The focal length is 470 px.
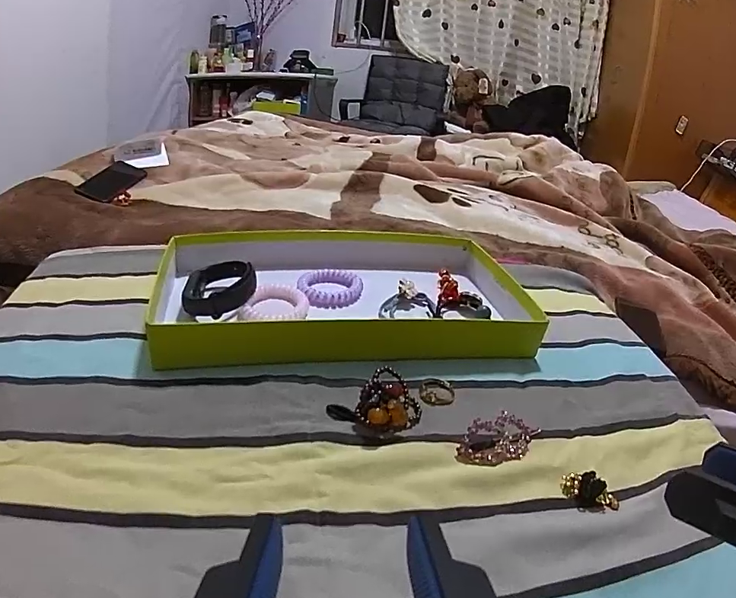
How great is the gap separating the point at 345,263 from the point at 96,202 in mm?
550

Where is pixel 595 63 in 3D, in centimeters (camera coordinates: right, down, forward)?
(124.0, -137.6, 215.2)

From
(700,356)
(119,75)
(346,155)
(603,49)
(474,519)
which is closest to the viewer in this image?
(474,519)

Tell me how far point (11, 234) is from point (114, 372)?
55.2 centimetres

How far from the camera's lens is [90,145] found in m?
1.676

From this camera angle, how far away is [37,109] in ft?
4.341

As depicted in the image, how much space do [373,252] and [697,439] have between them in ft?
1.039

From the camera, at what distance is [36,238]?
596 mm

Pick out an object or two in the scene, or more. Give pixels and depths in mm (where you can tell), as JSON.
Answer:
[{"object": "phone", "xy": [111, 181], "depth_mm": 784}, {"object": "striped cloth", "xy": [83, 462], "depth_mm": 193}, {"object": "lime-green tray", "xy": [349, 343], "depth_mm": 293}, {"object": "black band", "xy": [218, 286]}, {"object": "gold ring", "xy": [437, 391]}, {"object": "amber bead bracelet", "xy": [383, 408]}]

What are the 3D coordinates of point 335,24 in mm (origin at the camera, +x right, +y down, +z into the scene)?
(-165, -1678, 2477)

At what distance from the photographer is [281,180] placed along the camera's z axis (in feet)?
2.934

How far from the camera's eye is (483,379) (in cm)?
30.5

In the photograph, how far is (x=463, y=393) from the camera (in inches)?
11.36

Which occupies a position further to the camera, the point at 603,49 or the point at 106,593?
the point at 603,49

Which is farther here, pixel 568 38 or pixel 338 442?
pixel 568 38

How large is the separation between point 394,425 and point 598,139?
245.5 cm

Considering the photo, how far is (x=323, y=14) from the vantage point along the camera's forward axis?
8.047ft

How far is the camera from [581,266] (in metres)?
0.739
